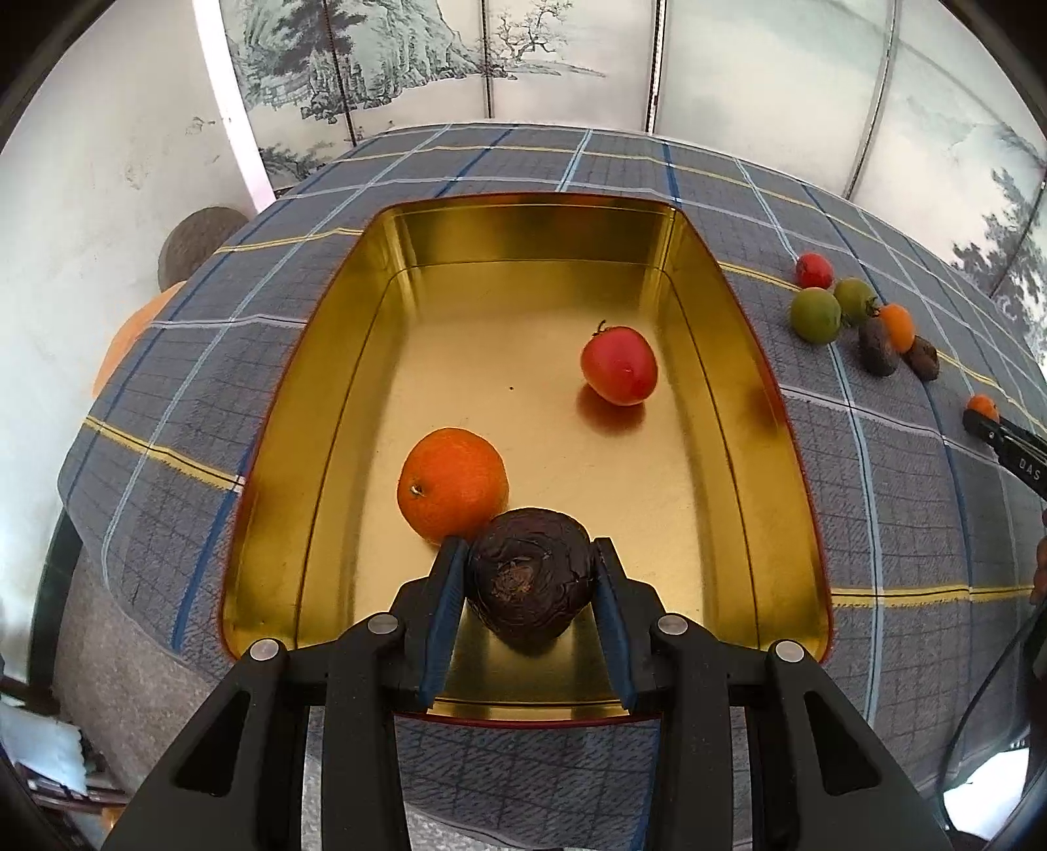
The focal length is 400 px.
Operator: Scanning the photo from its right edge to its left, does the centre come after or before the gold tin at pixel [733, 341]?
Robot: after
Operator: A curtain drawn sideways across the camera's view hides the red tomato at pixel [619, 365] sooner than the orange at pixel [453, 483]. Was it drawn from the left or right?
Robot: right
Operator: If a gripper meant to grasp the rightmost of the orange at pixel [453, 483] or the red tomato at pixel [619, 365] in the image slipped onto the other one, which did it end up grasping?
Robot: the orange
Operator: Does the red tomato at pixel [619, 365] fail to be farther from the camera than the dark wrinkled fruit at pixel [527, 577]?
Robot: no
